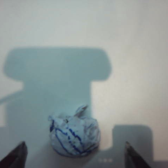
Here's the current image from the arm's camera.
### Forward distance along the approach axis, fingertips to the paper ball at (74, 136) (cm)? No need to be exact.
1

